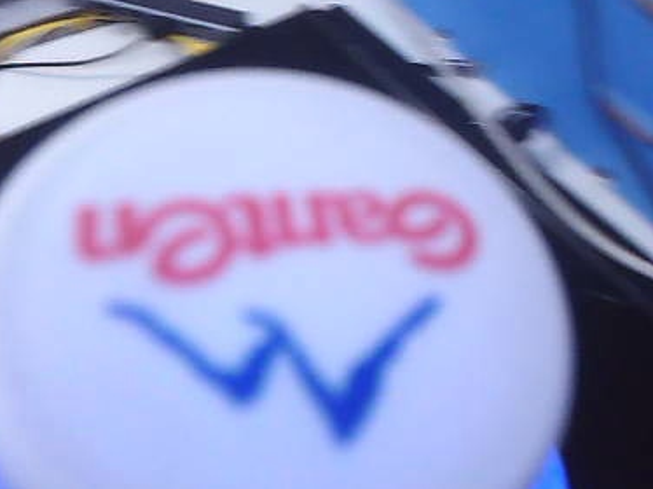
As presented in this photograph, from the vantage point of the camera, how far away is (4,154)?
1.276 ft

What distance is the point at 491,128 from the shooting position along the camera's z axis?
41.4 cm

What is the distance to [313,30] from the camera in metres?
0.457

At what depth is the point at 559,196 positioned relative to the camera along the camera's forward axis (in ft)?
1.268

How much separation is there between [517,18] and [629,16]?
75 millimetres

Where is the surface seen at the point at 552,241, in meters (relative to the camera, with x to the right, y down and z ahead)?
(0.103, -0.002, 0.367)

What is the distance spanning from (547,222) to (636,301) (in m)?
0.051

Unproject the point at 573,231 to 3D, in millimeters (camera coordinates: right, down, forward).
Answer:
(113, -6, 370)

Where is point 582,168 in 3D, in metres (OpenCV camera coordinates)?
(0.139, -0.041, 0.434)

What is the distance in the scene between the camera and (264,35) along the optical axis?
0.452m

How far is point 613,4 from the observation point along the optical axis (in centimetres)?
37.7

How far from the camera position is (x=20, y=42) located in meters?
0.513

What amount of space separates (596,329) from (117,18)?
34.7cm

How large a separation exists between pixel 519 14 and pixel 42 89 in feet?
0.906

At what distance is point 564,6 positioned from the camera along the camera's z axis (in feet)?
1.322

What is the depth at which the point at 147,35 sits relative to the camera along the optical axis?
489 millimetres
